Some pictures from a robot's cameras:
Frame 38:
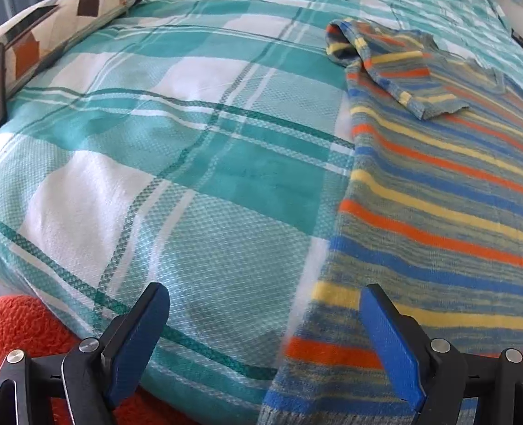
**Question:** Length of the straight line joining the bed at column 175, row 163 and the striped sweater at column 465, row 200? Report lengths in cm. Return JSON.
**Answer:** {"answer_cm": 20.9}

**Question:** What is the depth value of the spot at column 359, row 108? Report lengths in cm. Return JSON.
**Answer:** {"answer_cm": 21.8}

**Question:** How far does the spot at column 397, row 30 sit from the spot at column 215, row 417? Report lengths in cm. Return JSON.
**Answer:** {"answer_cm": 52.0}

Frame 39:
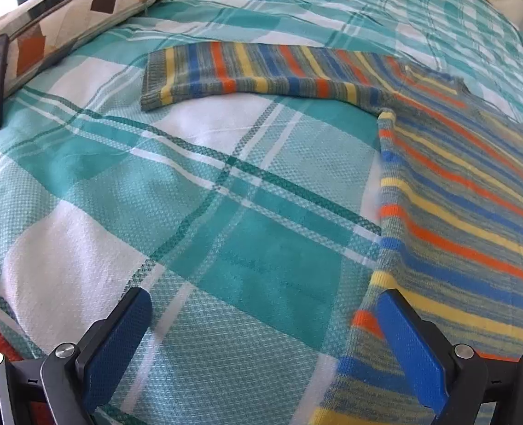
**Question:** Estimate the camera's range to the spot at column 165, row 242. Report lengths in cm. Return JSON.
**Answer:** {"answer_cm": 14.4}

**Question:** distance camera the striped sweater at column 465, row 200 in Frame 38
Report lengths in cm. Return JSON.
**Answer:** {"answer_cm": 17.5}

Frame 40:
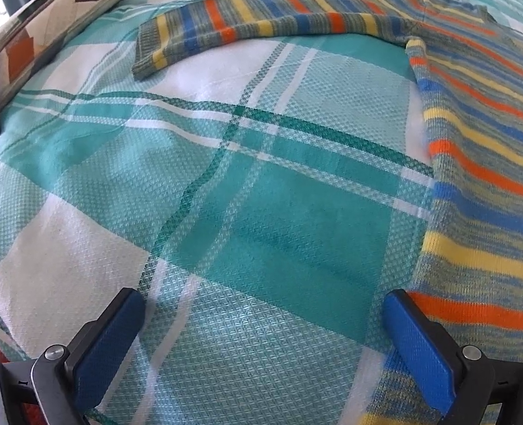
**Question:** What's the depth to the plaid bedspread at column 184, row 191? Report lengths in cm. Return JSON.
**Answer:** {"answer_cm": 12.4}

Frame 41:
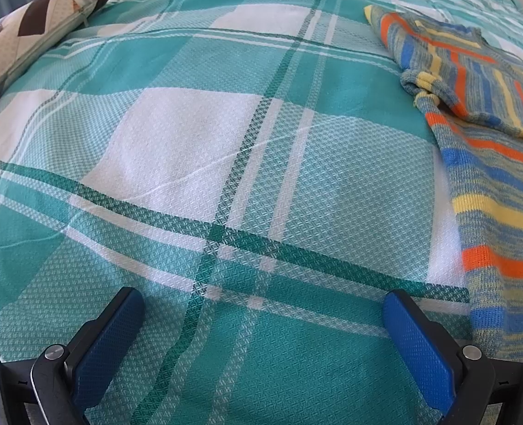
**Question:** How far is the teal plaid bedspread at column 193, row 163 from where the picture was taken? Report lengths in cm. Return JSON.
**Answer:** {"answer_cm": 11.8}

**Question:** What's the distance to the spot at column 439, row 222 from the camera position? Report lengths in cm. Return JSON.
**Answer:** {"answer_cm": 10.2}

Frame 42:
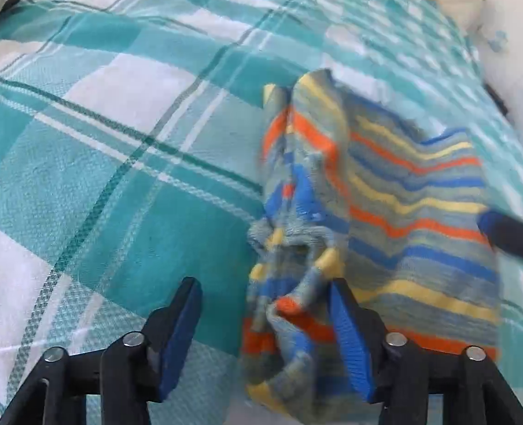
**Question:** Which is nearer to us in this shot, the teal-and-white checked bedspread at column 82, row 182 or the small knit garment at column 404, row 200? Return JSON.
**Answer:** {"answer": "teal-and-white checked bedspread"}

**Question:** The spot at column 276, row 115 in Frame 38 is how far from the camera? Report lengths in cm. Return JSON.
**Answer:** {"answer_cm": 21.1}

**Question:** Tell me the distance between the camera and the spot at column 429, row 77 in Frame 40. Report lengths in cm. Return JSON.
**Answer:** {"answer_cm": 15.0}

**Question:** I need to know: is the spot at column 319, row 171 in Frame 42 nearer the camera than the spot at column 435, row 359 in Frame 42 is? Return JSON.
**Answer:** {"answer": false}

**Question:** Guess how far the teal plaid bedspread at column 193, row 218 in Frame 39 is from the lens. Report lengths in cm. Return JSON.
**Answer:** {"answer_cm": 16.0}

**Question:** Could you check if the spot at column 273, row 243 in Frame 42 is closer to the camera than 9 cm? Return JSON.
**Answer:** {"answer": false}

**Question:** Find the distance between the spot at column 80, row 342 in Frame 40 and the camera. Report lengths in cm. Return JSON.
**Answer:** {"answer_cm": 6.5}

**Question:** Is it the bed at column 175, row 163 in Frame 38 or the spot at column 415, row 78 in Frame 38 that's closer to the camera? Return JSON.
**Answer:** {"answer": "bed at column 175, row 163 in Frame 38"}

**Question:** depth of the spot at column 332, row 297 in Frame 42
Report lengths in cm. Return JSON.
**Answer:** {"answer_cm": 11.1}

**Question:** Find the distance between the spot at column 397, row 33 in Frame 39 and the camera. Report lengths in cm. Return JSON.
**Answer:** {"answer_cm": 43.0}

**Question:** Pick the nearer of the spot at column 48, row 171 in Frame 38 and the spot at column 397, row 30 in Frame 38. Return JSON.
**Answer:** {"answer": "spot at column 48, row 171 in Frame 38"}

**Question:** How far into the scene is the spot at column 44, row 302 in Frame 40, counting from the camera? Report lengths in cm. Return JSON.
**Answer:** {"answer_cm": 9.1}

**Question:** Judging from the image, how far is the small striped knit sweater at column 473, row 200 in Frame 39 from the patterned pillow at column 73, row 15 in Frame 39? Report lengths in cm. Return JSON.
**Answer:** {"answer_cm": 53.8}

